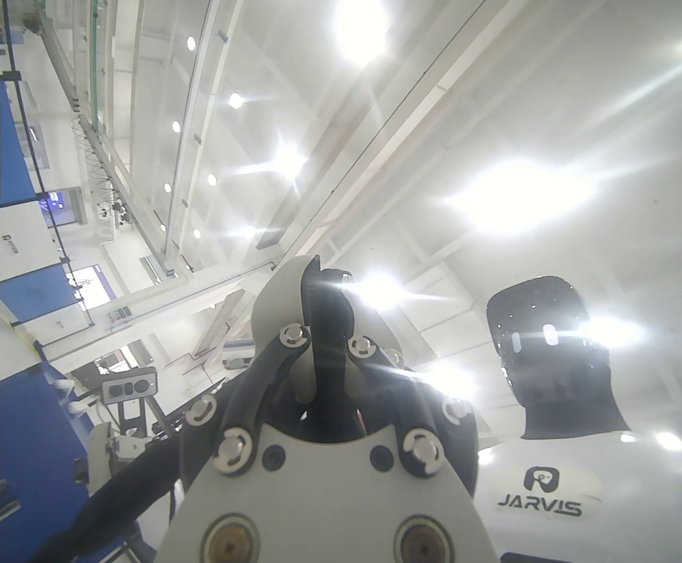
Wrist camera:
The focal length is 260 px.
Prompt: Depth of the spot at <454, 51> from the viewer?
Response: Estimated at 3.31 meters.

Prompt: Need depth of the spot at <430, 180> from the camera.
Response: The spot at <430, 180> sits about 4.92 meters away.

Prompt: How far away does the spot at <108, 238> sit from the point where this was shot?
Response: I'd say 6.37 meters.

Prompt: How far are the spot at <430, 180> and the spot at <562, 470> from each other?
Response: About 5.43 meters.

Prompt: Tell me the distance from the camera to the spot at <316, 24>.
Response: It's roughly 3.54 meters from the lens.

